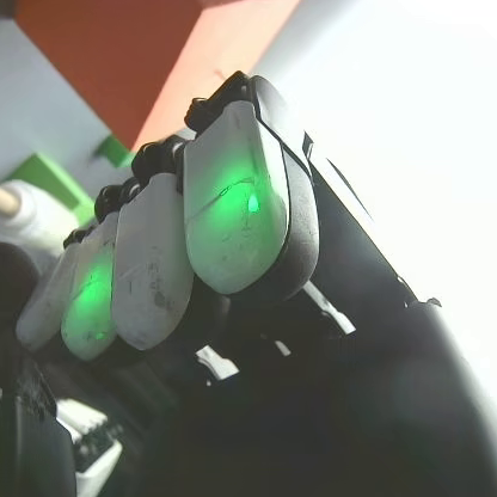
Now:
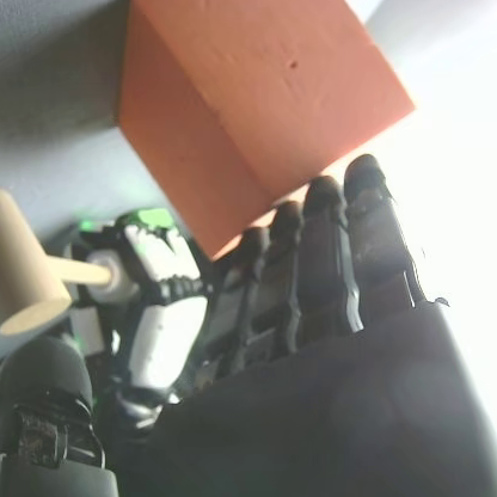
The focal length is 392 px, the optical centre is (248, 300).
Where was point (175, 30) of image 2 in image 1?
out of view
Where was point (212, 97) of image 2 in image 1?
out of view
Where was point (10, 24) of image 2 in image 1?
out of view
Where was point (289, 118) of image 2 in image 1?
out of view
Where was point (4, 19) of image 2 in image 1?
out of view
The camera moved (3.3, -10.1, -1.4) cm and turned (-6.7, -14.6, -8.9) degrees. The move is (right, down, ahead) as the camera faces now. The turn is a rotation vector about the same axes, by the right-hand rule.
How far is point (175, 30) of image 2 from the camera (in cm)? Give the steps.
Same point in image 1: out of view, so can't triangulate
Estimated depth ≈ 16.2 cm
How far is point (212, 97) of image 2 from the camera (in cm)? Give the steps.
Same point in image 1: out of view, so can't triangulate
Estimated depth ≈ 16.3 cm
